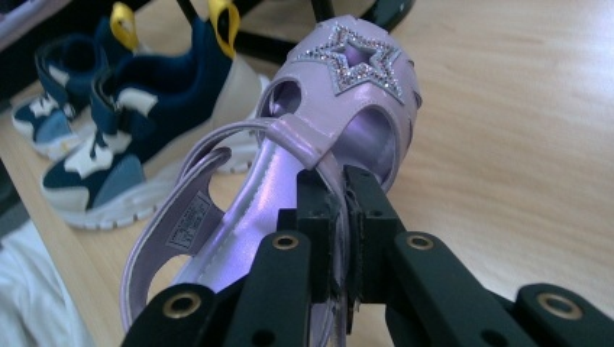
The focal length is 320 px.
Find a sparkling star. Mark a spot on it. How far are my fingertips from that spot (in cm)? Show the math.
Where the fingertips would meet: at (331, 191), depth ≈ 11.2 cm
Sparkling star: at (359, 57), depth ≈ 14.7 cm
Forward = object depth − fingertip depth = 14.7 − 11.2 = 3.5 cm
Right of the fingertips ≈ 1.6 cm
Down from the fingertips ≈ -6.1 cm
Total distance = √(forward² + right² + down²) = √(3.5² + 1.6² + (-6.1)²) = 7.2 cm
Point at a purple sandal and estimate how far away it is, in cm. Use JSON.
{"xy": [339, 101], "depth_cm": 11.6}
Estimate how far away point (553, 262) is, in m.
0.163
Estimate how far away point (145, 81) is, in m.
0.252
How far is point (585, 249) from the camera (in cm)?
16.2
